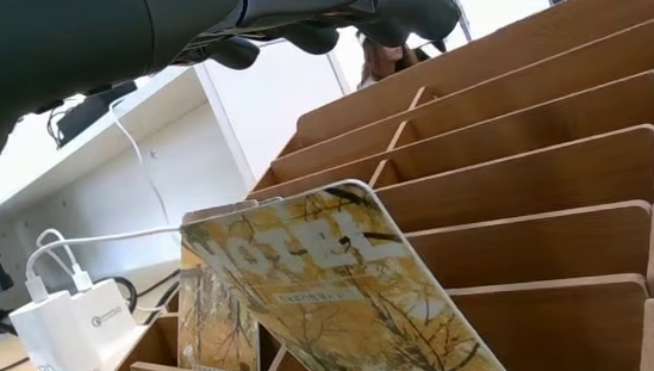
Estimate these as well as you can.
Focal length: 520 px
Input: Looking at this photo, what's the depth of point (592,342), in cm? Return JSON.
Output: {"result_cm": 10.9}
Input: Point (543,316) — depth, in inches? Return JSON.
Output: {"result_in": 4.4}
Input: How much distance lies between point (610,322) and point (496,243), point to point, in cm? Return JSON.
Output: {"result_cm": 3.5}
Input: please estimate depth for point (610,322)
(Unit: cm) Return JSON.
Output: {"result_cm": 10.5}
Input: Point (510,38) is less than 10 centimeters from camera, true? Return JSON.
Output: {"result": false}
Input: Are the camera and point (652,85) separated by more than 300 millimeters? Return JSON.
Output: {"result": false}
